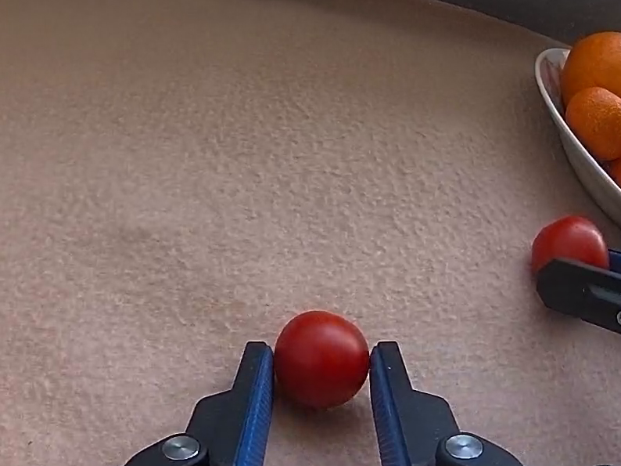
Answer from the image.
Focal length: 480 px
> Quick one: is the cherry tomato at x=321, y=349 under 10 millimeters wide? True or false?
false
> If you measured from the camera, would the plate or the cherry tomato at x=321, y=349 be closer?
cherry tomato
